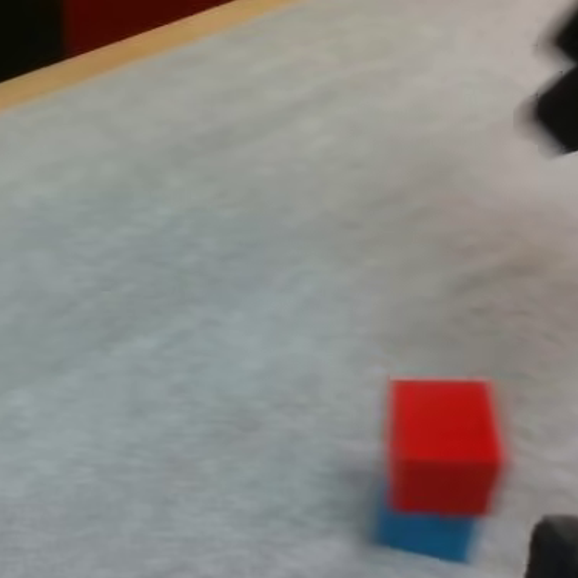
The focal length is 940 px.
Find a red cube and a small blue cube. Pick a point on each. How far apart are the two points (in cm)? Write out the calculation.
Red cube: at (446, 444), depth ≈ 34.5 cm
Small blue cube: at (429, 535), depth ≈ 37.5 cm
Offset in the image plane ≈ 3.8 cm
Depth offset = 37.5 − 34.5 = 3.0 cm
Straight-line distance = √(offset in the image plane² + depth offset²) = √(3.8² + 3.0²) = 4.8 cm
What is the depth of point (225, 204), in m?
0.55
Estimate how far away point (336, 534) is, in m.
0.40
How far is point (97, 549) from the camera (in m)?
0.40
